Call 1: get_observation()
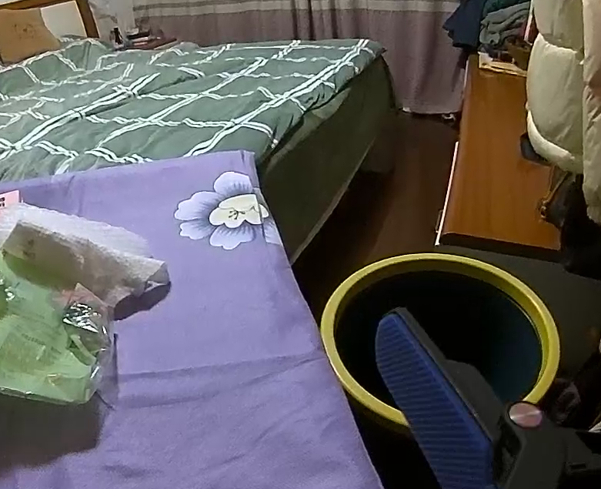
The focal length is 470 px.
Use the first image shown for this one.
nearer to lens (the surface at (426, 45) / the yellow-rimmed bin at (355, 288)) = yellow-rimmed bin at (355, 288)
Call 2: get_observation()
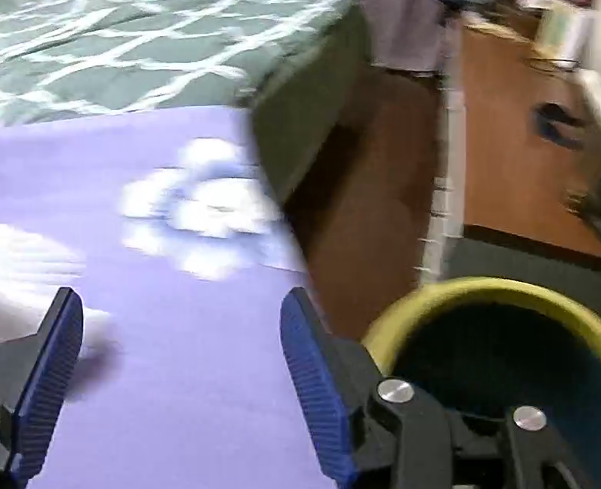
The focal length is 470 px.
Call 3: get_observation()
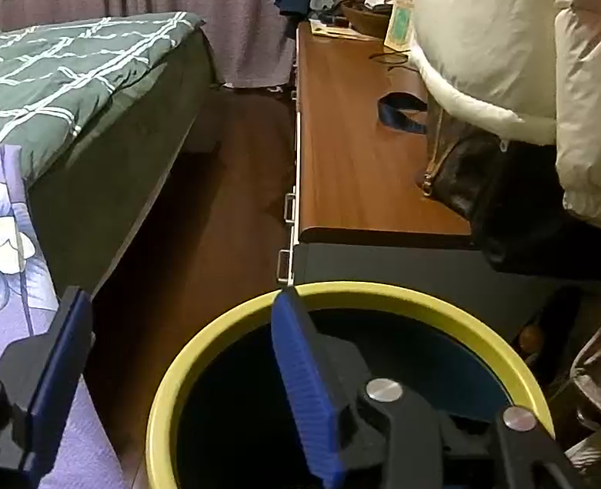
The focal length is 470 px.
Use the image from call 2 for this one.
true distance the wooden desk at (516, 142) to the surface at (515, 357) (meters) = 0.61
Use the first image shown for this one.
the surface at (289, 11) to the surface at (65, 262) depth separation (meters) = 2.64
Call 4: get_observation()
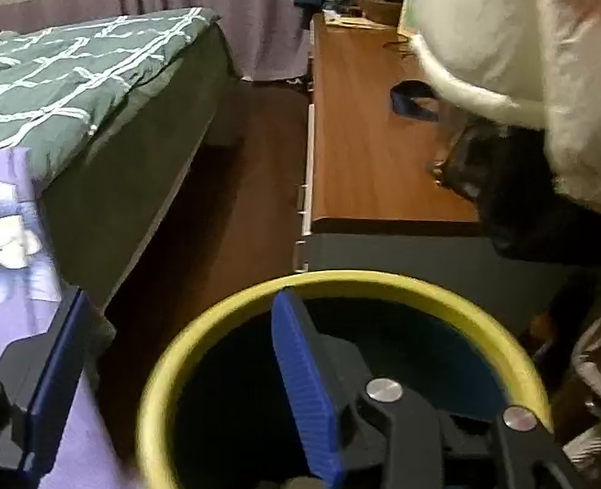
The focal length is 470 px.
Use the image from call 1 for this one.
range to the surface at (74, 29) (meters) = 2.72
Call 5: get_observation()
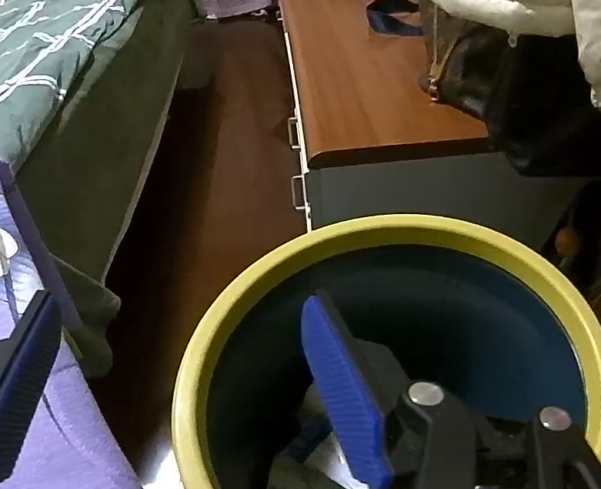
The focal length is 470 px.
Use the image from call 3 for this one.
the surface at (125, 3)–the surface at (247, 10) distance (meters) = 0.79
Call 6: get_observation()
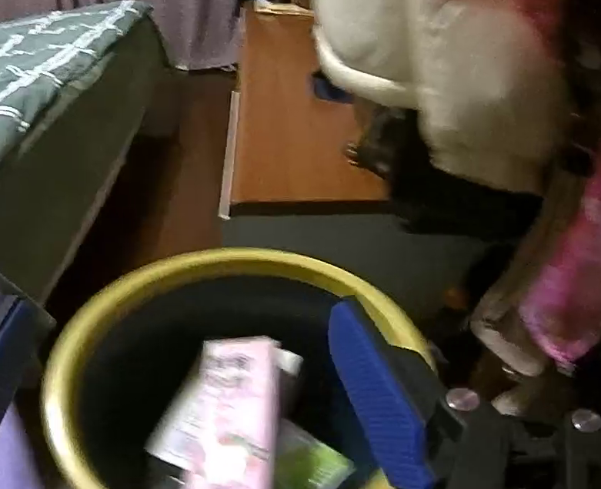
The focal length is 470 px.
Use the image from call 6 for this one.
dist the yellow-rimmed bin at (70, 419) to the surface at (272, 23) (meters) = 1.55
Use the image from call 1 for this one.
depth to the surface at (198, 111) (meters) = 1.38
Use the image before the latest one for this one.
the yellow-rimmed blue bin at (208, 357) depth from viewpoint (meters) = 0.24
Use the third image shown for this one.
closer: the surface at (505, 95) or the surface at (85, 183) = surface at (505, 95)
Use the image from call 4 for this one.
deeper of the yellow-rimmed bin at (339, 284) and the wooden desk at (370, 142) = wooden desk
